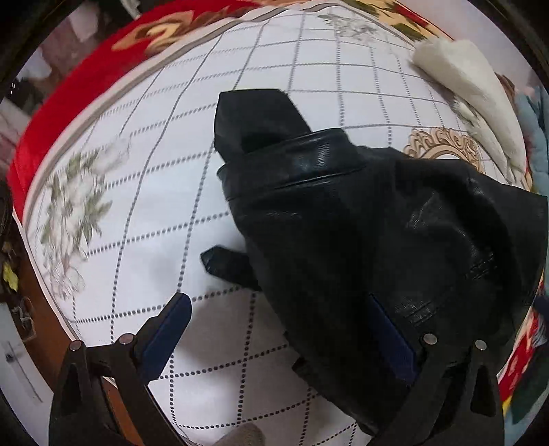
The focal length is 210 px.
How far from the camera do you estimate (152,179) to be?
0.139 m

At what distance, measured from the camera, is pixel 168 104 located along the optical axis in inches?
5.88

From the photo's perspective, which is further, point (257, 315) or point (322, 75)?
point (322, 75)

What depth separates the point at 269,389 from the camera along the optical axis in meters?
0.125

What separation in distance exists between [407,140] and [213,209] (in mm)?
193

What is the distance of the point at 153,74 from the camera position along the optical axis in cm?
15.5

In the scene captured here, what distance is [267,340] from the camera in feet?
0.432

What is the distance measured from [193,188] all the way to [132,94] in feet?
0.493

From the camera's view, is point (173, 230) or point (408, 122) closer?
point (173, 230)

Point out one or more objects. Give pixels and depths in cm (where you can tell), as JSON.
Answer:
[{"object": "bed", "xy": [144, 192], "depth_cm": 13.7}, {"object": "jacket", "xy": [360, 223]}]

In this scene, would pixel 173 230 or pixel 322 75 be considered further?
pixel 322 75

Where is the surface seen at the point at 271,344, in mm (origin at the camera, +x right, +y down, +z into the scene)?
(-3, 78, 131)

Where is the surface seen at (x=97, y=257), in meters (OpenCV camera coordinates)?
(-0.146, 0.021, 0.125)

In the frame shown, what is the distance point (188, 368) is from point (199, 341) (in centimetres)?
2.7

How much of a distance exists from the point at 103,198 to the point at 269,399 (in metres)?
0.213

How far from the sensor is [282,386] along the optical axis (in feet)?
0.415

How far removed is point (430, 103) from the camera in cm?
18.4

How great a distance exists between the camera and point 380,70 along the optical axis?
0.601 ft
